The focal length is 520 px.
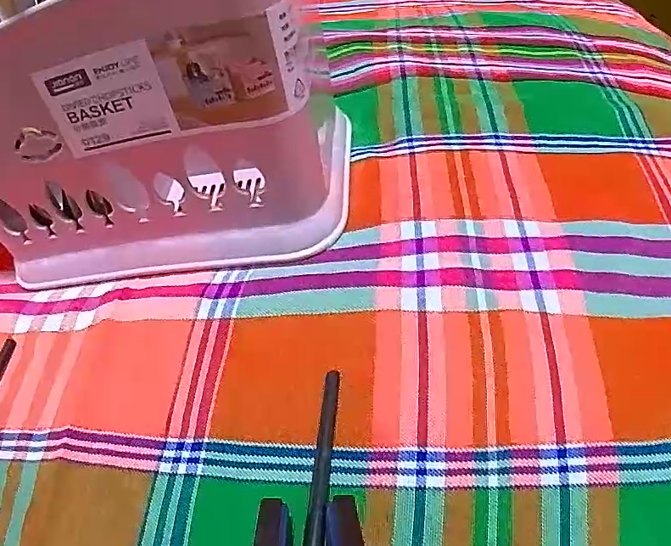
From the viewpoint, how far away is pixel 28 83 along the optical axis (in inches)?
5.16

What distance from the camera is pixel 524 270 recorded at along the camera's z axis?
0.525 ft

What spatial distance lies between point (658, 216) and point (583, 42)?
0.474 ft

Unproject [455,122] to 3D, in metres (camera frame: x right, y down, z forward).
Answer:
(0.052, -0.067, 0.219)

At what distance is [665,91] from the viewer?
22.2 cm

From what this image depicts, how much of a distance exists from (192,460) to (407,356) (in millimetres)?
67

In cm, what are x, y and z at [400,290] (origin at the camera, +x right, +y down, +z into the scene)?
(2.0, 0.5, 16.2)

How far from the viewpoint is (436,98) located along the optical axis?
23.1cm

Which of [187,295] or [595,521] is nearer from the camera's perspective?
[595,521]

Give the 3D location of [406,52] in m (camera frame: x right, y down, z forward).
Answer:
(0.038, -0.119, 0.259)

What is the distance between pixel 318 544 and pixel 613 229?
143mm

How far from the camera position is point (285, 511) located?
104 mm

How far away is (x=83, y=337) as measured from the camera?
0.562 ft

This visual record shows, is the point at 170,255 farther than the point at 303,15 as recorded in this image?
Yes

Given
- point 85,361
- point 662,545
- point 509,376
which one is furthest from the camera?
point 85,361

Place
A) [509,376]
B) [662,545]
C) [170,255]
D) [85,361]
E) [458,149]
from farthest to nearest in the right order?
[458,149], [170,255], [85,361], [509,376], [662,545]

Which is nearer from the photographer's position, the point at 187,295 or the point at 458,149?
the point at 187,295

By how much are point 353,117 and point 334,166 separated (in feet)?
0.164

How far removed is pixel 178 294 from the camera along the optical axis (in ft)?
0.584

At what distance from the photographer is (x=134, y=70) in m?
0.132

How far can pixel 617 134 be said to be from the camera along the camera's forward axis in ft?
0.661

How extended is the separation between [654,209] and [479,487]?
128 millimetres

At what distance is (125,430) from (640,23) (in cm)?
41.5
